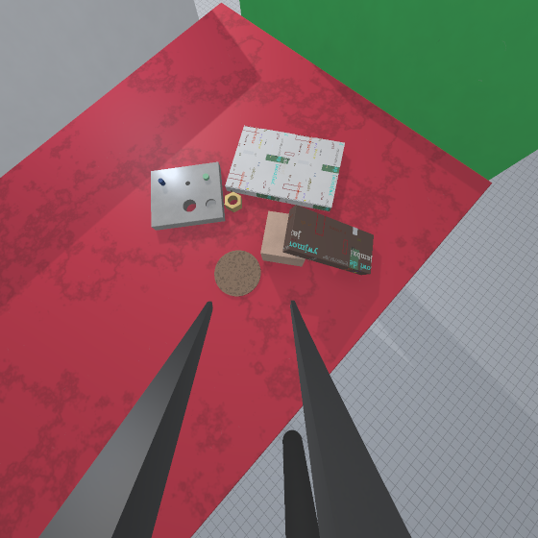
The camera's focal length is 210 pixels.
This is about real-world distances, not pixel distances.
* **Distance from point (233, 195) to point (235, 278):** 17 cm
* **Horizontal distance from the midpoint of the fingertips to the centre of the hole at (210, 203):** 24 cm
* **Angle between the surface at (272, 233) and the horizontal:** 0 degrees
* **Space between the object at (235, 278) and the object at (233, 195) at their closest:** 8 cm
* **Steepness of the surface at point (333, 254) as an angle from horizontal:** 25 degrees
